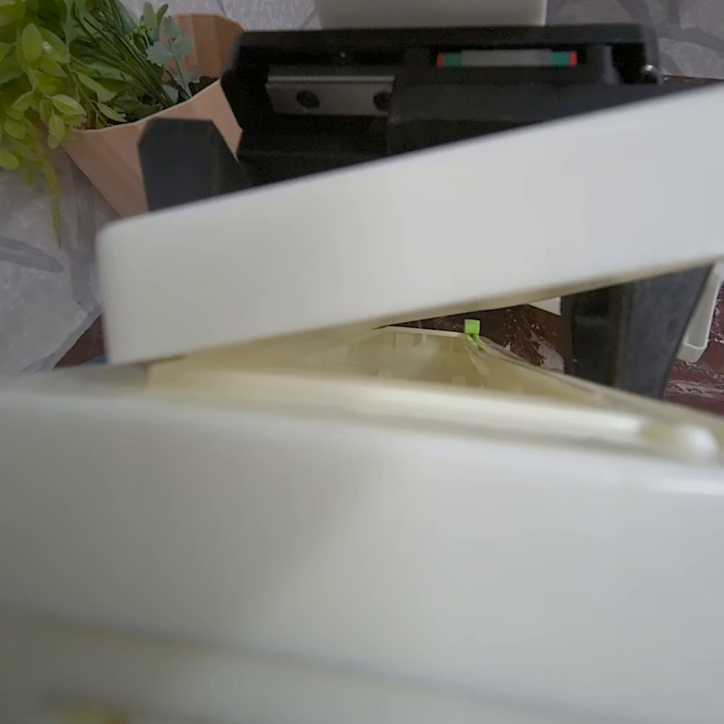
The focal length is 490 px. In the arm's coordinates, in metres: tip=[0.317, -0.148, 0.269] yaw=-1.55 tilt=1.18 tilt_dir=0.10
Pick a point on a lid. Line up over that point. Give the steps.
Lid: at (682, 180)
Going straight down, the gripper lands at: (441, 699)
Error right in the image ≈ 0.047 m
Error up in the image ≈ 0.020 m
Image right, in the arm's axes = (cos(yaw), sin(yaw)) = (cos(-1.55), sin(-1.55)) = (0.021, -1.000)
Image up, in the arm's axes = (-sin(yaw), cos(yaw)) = (1.000, 0.021)
Move = error right * image right + error up * image up = 0.047 * (0.021, -1.000) + 0.020 * (1.000, 0.021) = (0.021, -0.047) m
Target = tip + move = (0.317, -0.148) + (0.021, -0.047) = (0.338, -0.195) m
Distance to move = sqrt(0.021^2 + (-0.047)^2) = 0.051 m
Lined up before the move (within 0.02 m)? 0.051 >= 0.02, so no
